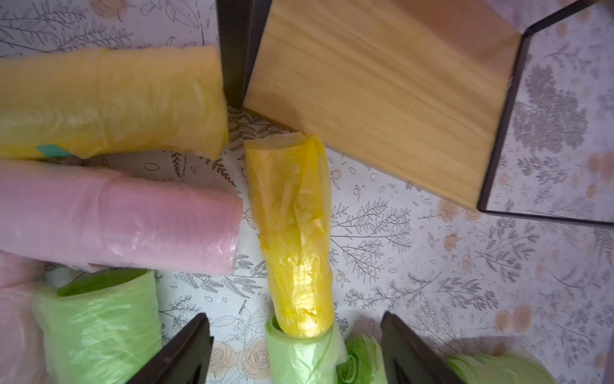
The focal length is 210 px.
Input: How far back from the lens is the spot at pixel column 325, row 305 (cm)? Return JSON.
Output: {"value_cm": 16.0}
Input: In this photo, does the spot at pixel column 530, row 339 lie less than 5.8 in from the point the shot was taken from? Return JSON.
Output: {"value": false}
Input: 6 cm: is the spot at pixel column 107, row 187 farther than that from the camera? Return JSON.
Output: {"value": true}
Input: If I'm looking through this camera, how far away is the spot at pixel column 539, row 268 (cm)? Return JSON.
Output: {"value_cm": 29.6}
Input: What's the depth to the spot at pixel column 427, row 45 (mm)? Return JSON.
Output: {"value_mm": 210}
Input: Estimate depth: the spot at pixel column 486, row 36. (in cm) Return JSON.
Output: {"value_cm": 22.9}
